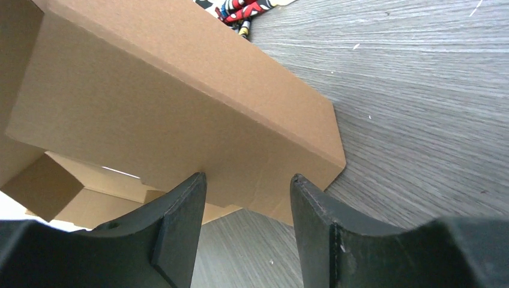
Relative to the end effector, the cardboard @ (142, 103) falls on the left.
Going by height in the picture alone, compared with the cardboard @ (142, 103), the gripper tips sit lower.
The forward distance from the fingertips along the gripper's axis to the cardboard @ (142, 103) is 6 millimeters.
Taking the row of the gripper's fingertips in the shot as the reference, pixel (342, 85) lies above it.
